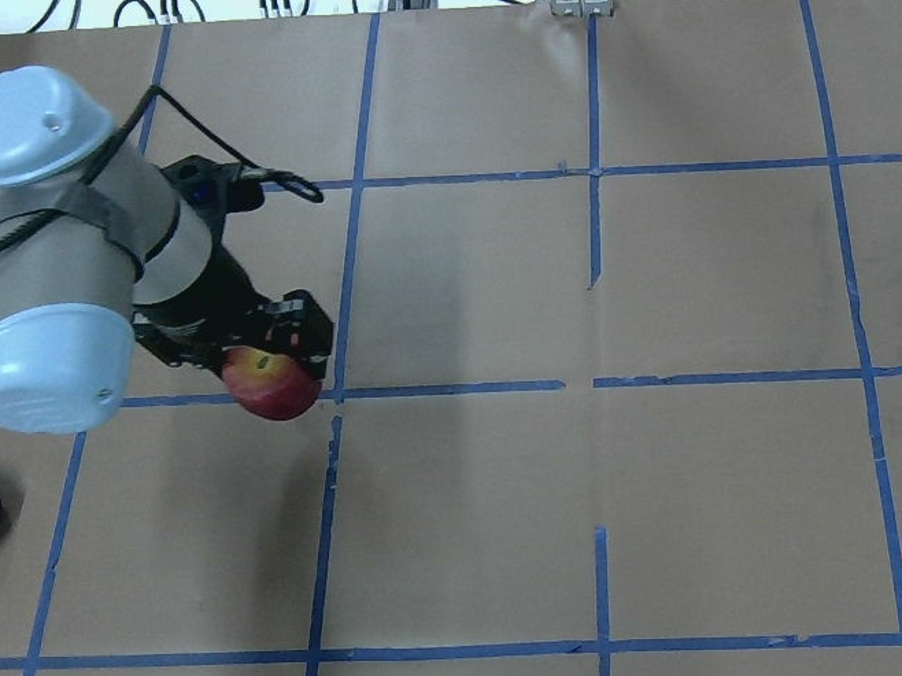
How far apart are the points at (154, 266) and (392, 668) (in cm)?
37.5
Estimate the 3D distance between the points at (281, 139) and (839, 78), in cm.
59.6
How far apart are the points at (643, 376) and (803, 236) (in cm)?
21.9
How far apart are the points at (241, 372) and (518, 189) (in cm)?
35.5
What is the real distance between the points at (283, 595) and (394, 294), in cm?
30.4
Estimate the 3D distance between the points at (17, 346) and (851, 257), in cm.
71.3
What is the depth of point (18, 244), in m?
0.495
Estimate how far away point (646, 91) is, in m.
1.027
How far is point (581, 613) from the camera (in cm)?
79.6
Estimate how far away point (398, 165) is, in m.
0.997
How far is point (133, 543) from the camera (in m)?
0.843
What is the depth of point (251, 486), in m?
0.865
